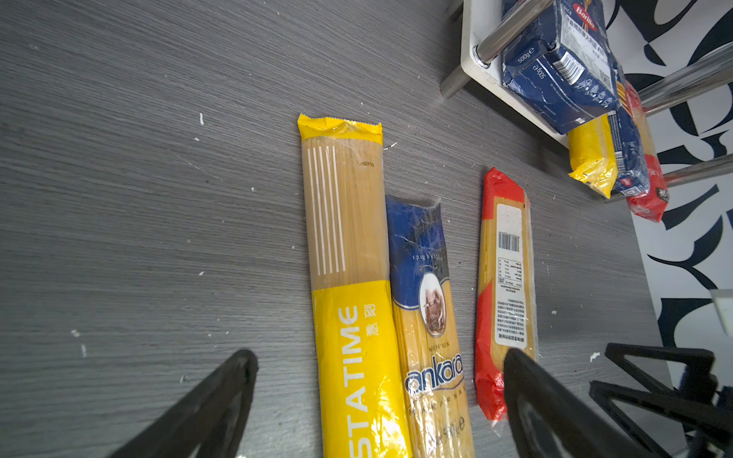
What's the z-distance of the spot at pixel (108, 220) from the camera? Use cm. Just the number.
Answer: 17.3
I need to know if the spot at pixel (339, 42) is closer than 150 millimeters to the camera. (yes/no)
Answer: No.
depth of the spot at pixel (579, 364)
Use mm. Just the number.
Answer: 384
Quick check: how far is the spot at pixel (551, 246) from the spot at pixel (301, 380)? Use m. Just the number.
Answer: 0.417
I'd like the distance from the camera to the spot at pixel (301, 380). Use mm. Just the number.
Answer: 207
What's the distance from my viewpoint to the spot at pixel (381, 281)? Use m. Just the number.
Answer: 0.212
